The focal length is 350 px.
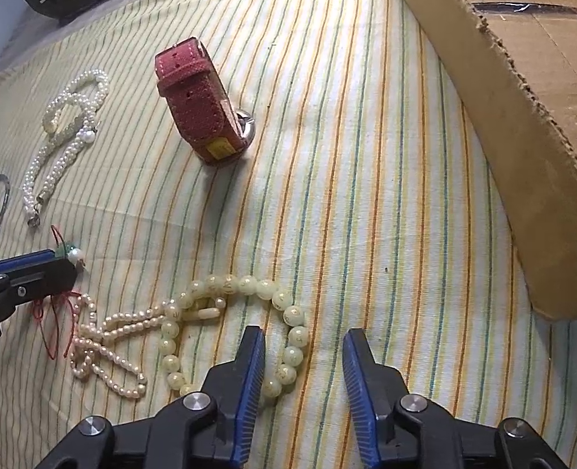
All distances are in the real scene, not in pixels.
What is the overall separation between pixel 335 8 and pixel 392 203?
0.137 m

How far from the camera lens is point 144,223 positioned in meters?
0.162

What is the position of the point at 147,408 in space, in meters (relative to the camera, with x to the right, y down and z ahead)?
(-0.063, 0.077, 0.133)

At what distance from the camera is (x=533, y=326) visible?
0.340ft

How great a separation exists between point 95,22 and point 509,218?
38.5 cm

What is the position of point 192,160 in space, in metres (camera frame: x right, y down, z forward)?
(-0.048, -0.037, 0.167)

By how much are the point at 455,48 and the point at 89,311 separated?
0.208 m

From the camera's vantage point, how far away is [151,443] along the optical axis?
0.060 metres

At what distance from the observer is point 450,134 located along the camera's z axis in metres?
0.135

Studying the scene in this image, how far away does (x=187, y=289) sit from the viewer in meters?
0.138

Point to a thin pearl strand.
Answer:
[106,353]

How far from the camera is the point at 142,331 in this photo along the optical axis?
145 mm

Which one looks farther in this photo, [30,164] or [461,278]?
[30,164]

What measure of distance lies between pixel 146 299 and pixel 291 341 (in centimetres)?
7.2

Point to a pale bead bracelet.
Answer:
(239,288)

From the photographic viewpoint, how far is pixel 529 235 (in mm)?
96

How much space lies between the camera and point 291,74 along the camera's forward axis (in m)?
0.169

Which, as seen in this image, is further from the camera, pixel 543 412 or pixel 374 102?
pixel 374 102

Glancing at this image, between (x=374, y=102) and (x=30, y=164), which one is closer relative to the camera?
(x=374, y=102)
